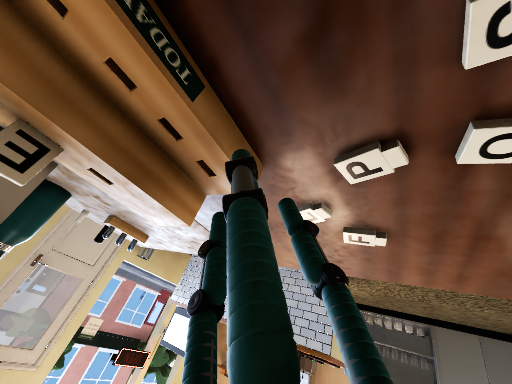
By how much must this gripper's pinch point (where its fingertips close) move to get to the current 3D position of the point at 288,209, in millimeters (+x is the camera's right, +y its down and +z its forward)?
(31, 5, 0)

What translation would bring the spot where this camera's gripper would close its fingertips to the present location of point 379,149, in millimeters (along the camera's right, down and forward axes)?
(115, -47, 16)

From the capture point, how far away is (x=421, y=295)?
2.452 meters

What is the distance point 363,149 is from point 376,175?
0.033 metres

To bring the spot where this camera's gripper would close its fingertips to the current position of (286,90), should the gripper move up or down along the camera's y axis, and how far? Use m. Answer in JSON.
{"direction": "up", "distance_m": 0.097}

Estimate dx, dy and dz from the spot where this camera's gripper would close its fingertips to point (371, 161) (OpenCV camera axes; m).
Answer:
(0.114, -0.038, 0.028)

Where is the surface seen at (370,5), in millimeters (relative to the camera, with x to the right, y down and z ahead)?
(68, -111, 127)

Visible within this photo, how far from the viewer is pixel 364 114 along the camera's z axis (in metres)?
0.180

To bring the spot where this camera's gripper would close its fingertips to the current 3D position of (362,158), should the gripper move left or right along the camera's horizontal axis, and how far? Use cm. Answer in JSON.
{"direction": "right", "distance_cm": 10.6}

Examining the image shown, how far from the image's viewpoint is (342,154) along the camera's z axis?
0.220 m

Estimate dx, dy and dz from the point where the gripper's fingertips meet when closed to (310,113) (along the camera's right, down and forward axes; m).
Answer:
(0.054, -0.081, 0.019)

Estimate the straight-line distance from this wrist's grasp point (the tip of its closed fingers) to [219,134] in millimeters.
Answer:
80

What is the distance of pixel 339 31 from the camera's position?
141mm

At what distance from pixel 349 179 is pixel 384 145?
49mm

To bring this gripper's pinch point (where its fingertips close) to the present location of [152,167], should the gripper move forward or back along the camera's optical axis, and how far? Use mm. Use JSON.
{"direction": "forward", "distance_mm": 58}

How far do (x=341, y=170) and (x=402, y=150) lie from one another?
0.055 meters

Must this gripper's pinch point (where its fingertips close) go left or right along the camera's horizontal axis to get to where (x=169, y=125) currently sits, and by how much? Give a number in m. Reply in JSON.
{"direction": "left", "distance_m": 0.083}

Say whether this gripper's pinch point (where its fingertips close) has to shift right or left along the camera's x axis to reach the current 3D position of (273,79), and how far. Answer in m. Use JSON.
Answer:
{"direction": "right", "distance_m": 0.019}

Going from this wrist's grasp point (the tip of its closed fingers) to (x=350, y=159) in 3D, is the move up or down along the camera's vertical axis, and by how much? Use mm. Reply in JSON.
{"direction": "up", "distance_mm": 41}

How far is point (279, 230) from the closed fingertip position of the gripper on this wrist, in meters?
0.247
